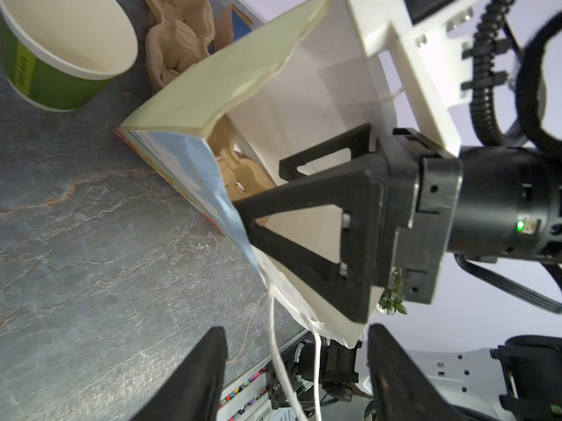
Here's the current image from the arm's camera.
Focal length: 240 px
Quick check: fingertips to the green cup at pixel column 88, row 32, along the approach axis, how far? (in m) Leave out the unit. 0.226
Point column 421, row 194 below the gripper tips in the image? no
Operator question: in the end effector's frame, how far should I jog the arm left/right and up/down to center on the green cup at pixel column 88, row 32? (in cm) 19.9 to the left, 12.2 up
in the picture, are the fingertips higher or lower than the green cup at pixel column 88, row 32 lower
